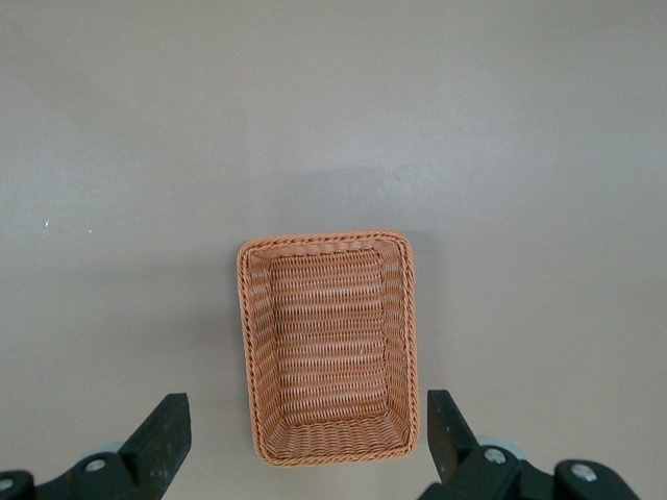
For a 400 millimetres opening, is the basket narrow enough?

Yes

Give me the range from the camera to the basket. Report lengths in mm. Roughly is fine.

Approx. 623 millimetres

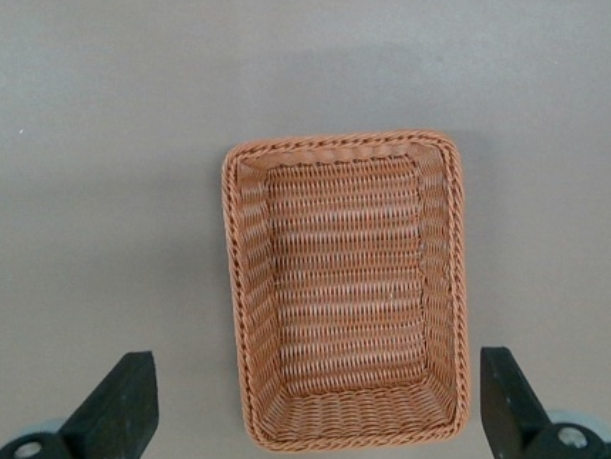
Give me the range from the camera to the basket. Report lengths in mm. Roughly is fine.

Approx. 623 millimetres

